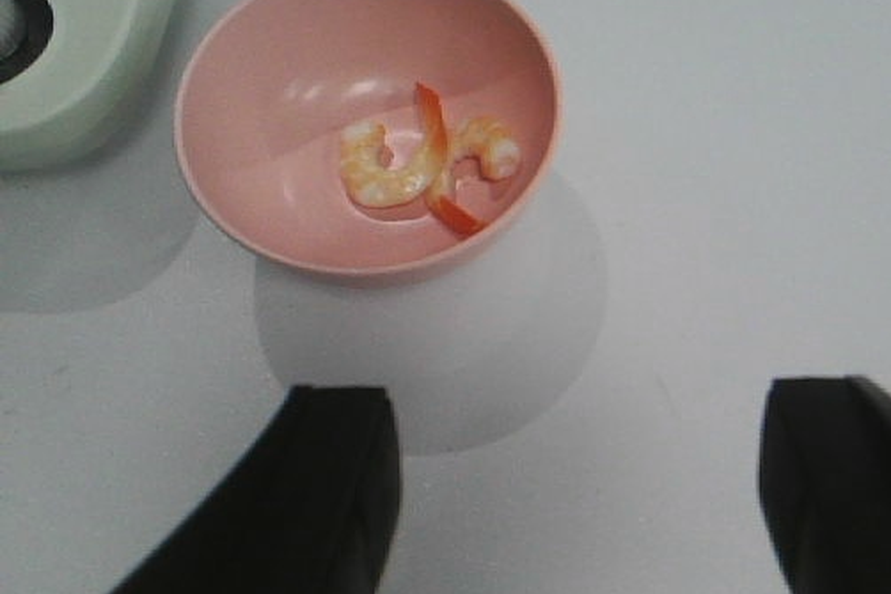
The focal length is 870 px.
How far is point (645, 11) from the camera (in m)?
0.413
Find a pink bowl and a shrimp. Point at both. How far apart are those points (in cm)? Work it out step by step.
Pink bowl: pixel (325, 50), depth ≈ 34.9 cm
Shrimp: pixel (377, 187), depth ≈ 34.3 cm
Gap across the image ≈ 5.9 cm
Depth gap = 34.9 − 34.3 = 0.6 cm
Total distance = √(gap across the image² + depth gap²) = √(5.9² + 0.6²) = 5.9 cm
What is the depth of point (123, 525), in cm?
29.9
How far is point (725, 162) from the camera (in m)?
0.378
